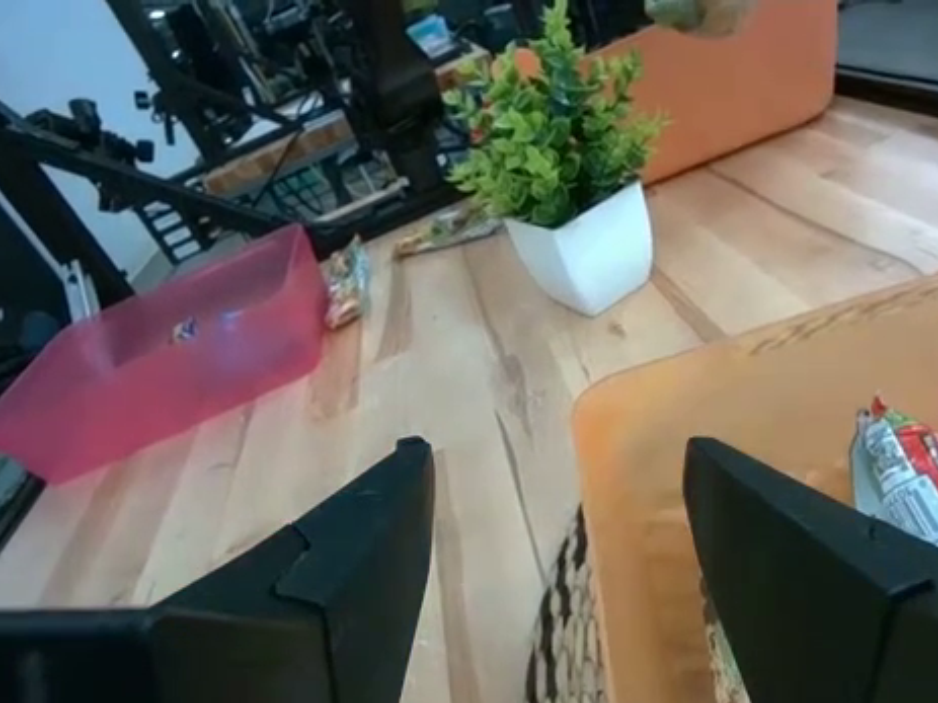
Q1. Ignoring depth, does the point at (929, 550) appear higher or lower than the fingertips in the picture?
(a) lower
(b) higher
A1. (a) lower

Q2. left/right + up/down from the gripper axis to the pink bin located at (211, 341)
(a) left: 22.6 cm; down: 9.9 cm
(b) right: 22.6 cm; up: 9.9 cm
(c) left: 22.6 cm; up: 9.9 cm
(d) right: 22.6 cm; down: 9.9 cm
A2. (a) left: 22.6 cm; down: 9.9 cm

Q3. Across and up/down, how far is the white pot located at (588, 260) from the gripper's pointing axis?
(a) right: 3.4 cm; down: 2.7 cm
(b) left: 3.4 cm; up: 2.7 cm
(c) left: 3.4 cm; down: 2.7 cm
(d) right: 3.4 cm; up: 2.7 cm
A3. (a) right: 3.4 cm; down: 2.7 cm

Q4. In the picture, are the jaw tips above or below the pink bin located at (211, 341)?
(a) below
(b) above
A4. (a) below

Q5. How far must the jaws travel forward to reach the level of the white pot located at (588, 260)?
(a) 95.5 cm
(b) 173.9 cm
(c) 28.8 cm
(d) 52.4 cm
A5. (c) 28.8 cm

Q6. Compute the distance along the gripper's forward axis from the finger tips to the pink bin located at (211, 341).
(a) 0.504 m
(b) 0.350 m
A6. (b) 0.350 m

